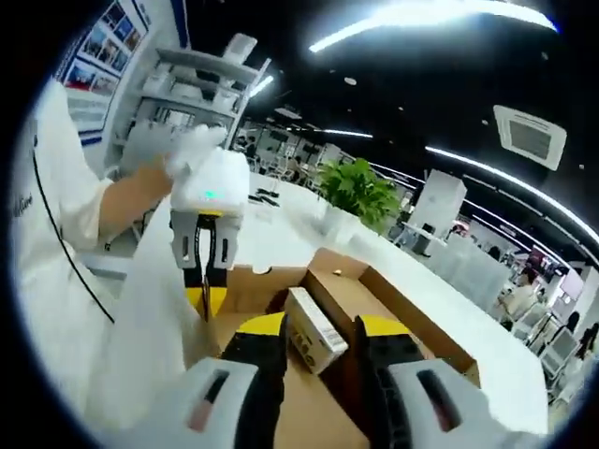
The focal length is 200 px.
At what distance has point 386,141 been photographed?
4.436 meters

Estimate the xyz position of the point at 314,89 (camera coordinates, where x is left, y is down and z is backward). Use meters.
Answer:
(0.035, -2.867, -3.347)

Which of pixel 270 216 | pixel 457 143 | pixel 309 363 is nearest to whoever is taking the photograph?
pixel 309 363

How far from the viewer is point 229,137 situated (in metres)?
1.850

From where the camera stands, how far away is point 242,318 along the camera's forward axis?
0.259 meters

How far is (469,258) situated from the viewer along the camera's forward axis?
0.853 meters

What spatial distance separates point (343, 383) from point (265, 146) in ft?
18.354

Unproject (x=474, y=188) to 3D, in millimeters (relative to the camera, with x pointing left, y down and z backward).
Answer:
(-4033, -1003, -3724)

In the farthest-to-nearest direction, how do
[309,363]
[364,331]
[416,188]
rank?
[416,188] → [309,363] → [364,331]

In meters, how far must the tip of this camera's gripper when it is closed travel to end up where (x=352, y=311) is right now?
0.131

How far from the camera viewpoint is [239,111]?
1.774 m

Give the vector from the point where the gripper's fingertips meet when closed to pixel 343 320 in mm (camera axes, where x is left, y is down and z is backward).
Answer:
(-24, 59, -96)

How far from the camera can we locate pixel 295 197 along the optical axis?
1305mm

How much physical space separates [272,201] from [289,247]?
433 millimetres

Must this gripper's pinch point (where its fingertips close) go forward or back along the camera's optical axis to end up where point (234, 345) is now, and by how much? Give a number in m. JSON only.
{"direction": "back", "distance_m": 0.062}

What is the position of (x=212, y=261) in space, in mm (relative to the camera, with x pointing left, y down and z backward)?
(113, 37, -194)

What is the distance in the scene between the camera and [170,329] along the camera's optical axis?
0.178m

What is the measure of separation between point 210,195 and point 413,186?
538.4 centimetres

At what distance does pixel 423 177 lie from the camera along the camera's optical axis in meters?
4.543

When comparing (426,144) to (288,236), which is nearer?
(288,236)

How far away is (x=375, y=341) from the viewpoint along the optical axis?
0.244 ft

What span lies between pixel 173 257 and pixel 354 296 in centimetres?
33.6

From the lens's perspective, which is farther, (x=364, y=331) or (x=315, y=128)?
(x=315, y=128)

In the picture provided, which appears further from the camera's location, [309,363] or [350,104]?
[350,104]

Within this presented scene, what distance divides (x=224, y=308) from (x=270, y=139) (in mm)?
5498

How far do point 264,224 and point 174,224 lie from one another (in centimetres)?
48.9

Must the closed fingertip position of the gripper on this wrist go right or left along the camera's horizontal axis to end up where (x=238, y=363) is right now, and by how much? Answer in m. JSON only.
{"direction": "left", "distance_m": 0.039}
